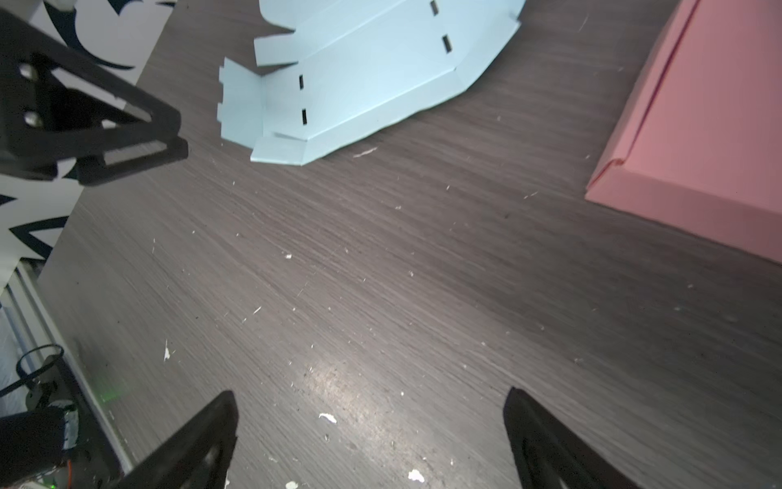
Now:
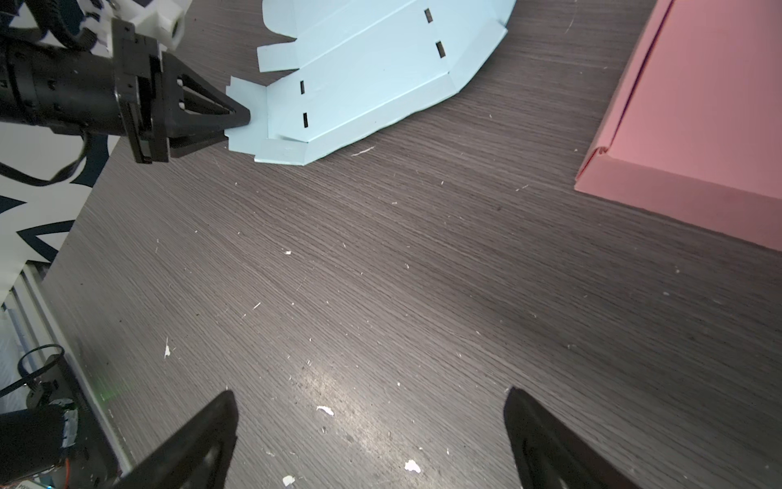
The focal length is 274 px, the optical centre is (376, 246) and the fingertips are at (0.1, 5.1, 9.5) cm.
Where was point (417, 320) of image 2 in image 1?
[421, 329]
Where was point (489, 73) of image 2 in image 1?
[498, 71]
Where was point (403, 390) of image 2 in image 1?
[406, 399]
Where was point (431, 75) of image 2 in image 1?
[437, 71]
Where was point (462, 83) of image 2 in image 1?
[469, 82]
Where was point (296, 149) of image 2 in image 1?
[294, 148]
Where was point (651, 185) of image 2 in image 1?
[665, 199]
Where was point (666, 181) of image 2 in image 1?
[682, 196]
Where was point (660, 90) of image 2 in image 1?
[678, 100]
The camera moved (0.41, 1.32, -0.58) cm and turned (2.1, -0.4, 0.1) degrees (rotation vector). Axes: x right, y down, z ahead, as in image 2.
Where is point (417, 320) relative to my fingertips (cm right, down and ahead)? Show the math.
In image 1: (421, 329)
Lens distortion: small
Without the rotation = (421, 329) rotated by (-2.1, 0.4, -0.1) degrees = (424, 340)
Shift in y = 340 - 320 = 20 px
Pixels from centre = 340 - 246 = 94 px
Depth = (focal length * move down - pixels from centre * move ahead) / shift = (274 * 1.32 - 94 * (-0.58)) / 20 = (361.68 - (-54.52)) / 20 = 416.2 / 20 = 20.8 cm
Right of the camera ≈ 3.1 cm
Down from the camera ≈ 5.2 cm
Offset = (right, down, depth) - fingertips = (3.1, 5.2, 20.8) - (0.1, 5.1, 9.5) = (3.0, 0.1, 11.3) cm
Between the fingers? no
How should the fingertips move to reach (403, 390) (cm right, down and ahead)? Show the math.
In image 1: (406, 399)
Lens distortion: small
Without the rotation = (406, 399) rotated by (-2.1, 0.4, -0.1) degrees = (409, 413)
Shift in y = 413 - 390 = 23 px
Pixels from centre = 413 - 246 = 167 px
Depth = (focal length * move down - pixels from centre * move ahead) / shift = (274 * 1.32 - 167 * (-0.58)) / 23 = (361.68 - (-96.86)) / 23 = 458.54 / 23 = 19.9 cm
Right of the camera ≈ 1.9 cm
Down from the camera ≈ 9.8 cm
Offset = (right, down, depth) - fingertips = (1.9, 9.8, 19.9) - (0.1, 5.1, 9.5) = (1.8, 4.7, 10.4) cm
Between the fingers? no
